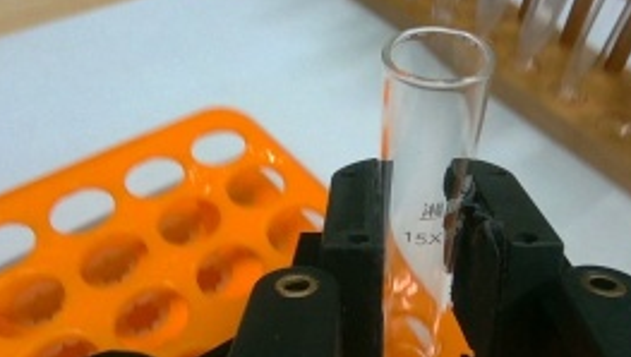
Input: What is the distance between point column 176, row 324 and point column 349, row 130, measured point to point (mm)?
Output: Straight line: 144 mm.
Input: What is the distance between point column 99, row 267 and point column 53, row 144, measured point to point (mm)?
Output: Straight line: 123 mm.
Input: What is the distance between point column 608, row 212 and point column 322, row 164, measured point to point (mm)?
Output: Straight line: 129 mm.
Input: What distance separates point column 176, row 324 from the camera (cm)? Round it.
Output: It's about 14 cm away.
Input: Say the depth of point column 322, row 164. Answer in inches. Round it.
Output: Estimated at 9 in.
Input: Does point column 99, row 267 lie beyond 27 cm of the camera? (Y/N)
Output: N.
